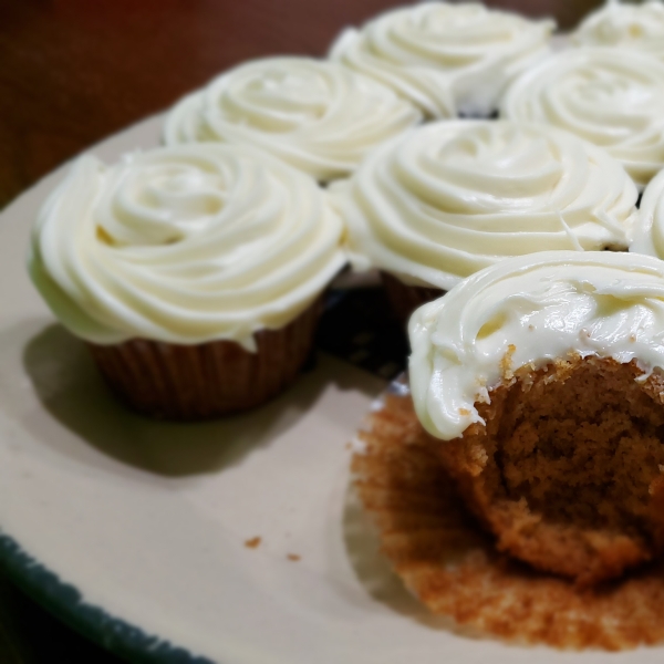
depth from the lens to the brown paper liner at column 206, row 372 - 27.3 centimeters.
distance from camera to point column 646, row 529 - 23.7 centimeters.
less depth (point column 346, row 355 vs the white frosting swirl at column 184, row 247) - The white frosting swirl at column 184, row 247.
